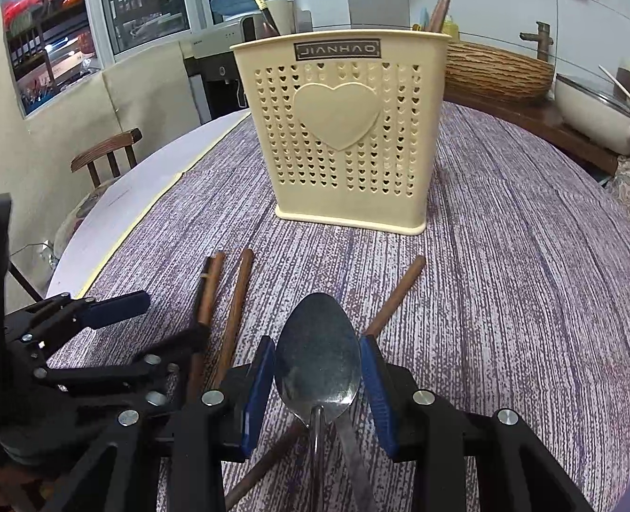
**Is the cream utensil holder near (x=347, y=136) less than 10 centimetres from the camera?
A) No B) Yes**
A)

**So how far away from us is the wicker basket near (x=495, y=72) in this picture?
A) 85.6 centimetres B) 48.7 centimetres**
B)

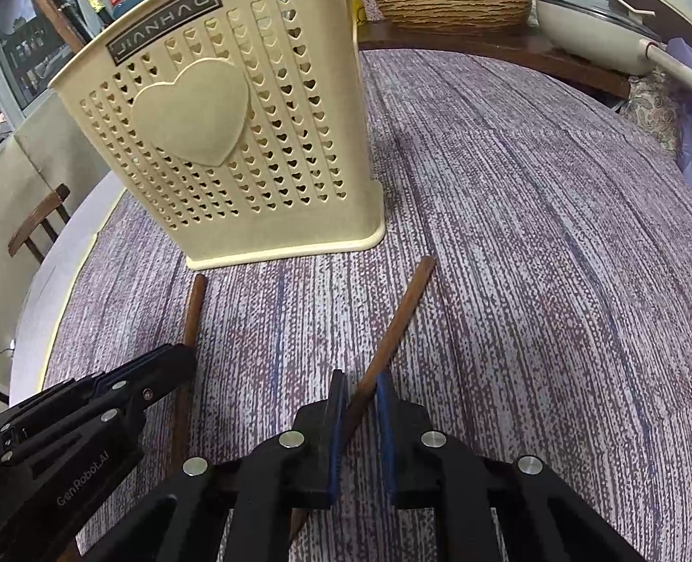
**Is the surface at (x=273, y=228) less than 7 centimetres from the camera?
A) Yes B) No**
B)

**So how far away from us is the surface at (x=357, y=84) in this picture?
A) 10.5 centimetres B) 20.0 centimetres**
A)

